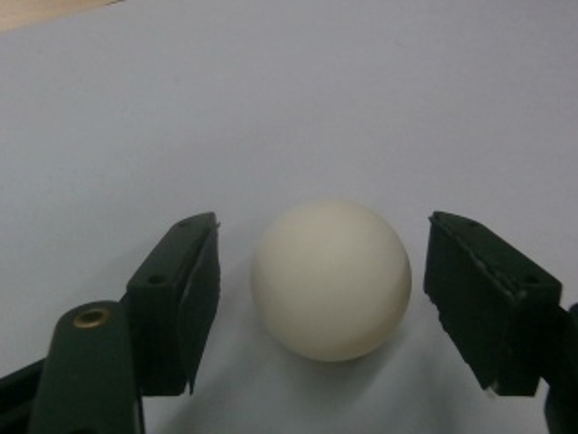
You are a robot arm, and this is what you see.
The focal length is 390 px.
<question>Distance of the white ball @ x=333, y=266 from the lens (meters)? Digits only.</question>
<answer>0.08</answer>
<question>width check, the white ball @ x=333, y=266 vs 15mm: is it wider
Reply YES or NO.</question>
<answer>YES</answer>
